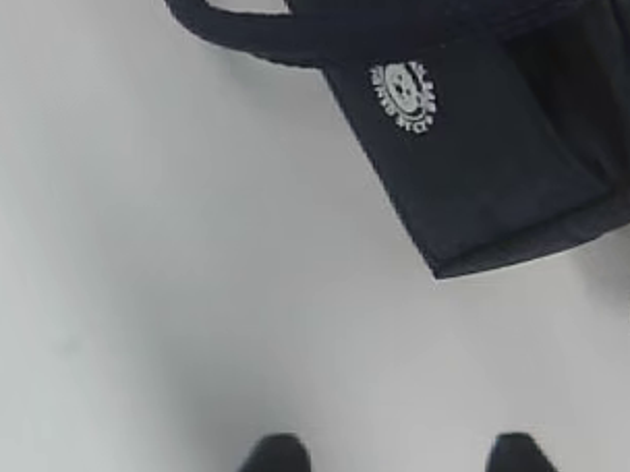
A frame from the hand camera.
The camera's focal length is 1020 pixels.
From where this photo was taken, how far away is the surface at (311, 263)?
1) 24.8 cm
2) 15.2 cm
3) 40.6 cm
4) 9.3 cm
-> 3) 40.6 cm
From where this photo was taken, how far away is the surface at (618, 36)?
1) 14.9 cm
2) 37.3 cm
3) 59.0 cm
4) 23.6 cm
-> 4) 23.6 cm
From where this photo was taken, how far away is the surface at (179, 253)?
1) 40.1 cm
2) 20.9 cm
3) 76.8 cm
-> 1) 40.1 cm
From where this photo was taken, how far away is the surface at (322, 363)?
1) 84.4 cm
2) 40.2 cm
3) 19.2 cm
-> 2) 40.2 cm
From where this photo was taken, how far away is the surface at (264, 398)?
1) 25.1 cm
2) 39.8 cm
-> 2) 39.8 cm
From where this photo was taken, how far away is the surface at (52, 255)?
1) 22.1 cm
2) 125.8 cm
3) 70.5 cm
4) 39.5 cm
-> 4) 39.5 cm
